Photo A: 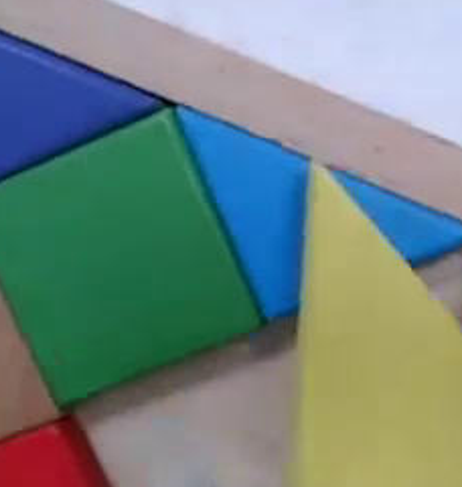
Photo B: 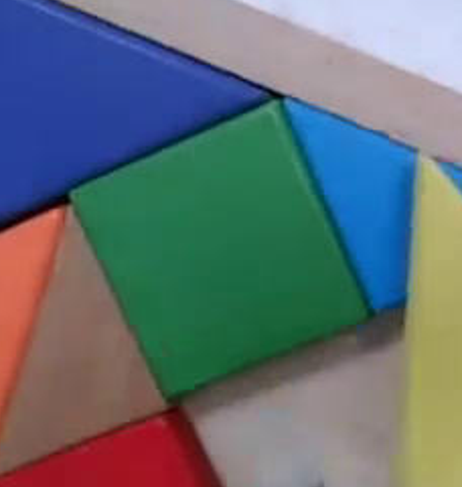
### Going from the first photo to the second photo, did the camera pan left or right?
Left.

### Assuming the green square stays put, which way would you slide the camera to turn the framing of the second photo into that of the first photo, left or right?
Right.

